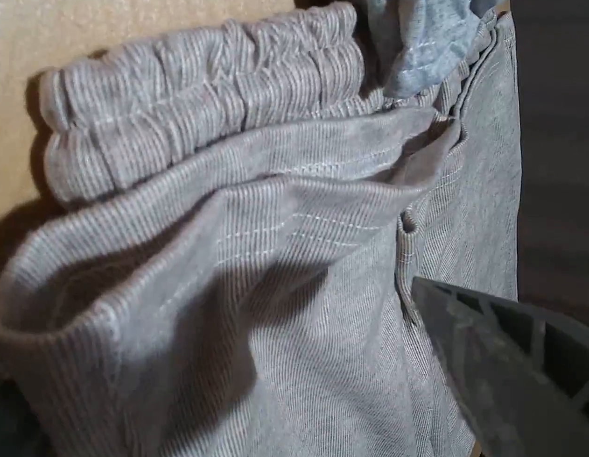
Q1. Work out whether pixel (x=536, y=155) or pixel (x=314, y=101) is the more distant one.
A1. Pixel (x=536, y=155).

Q2. Work out whether pixel (x=116, y=268) or pixel (x=272, y=58) is the more distant one.
A2. Pixel (x=272, y=58).

Q3. Work out whether pixel (x=576, y=214) or pixel (x=127, y=133) is the more distant one.
A3. Pixel (x=576, y=214).

Q4. Say the depth of pixel (x=521, y=14). Answer in centimeters. A rough figure will do.
A4. About 82 centimetres.

Q5. Say how far pixel (x=116, y=268) is from pixel (x=314, y=101). Answer in centimeters. A rough figure will do.
A5. About 7 centimetres.

Q6. distance from pixel (x=127, y=133) to pixel (x=521, y=14)? Answer in centimeters. A rough figure will do.
A6. About 95 centimetres.

Q7. What is the true 3D distance from pixel (x=536, y=155) to pixel (x=576, y=214)? Answer in centimeters. A rough figure will do.
A7. About 17 centimetres.

